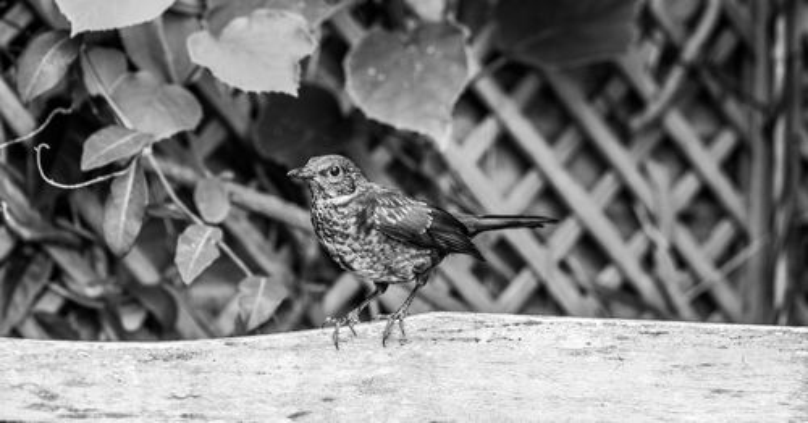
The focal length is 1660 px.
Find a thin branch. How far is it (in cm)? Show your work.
Position in the image: (191, 213)
Edge pixels: (144, 152), (248, 276)
Span in pixels = sqrt((248 - 144)**2 + (276 - 152)**2) = 162 px
Physical span ~ 9.5 cm
Distance from the camera = focal length * physical span / span in pixels = 1660 * 9.5 / 162 = 97.3 cm
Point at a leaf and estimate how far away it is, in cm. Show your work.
Position in the image: (256, 50)
Edge pixels: (191, 55), (315, 46)
Span in pixels = sqrt((315 - 191)**2 + (55 - 46)**2) = 124 px
Physical span ~ 7.1 cm
Distance from the camera = focal length * physical span / span in pixels = 1660 * 7.1 / 124 = 95.0 cm
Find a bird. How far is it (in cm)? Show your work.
Position in the image: (388, 233)
Edge pixels: (288, 175), (556, 220)
Span in pixels = sqrt((556 - 288)**2 + (220 - 175)**2) = 272 px
Physical span ~ 14.4 cm
Distance from the camera = focal length * physical span / span in pixels = 1660 * 14.4 / 272 = 87.9 cm
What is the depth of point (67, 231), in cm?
101.3
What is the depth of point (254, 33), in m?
0.952
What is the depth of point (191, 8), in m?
0.998
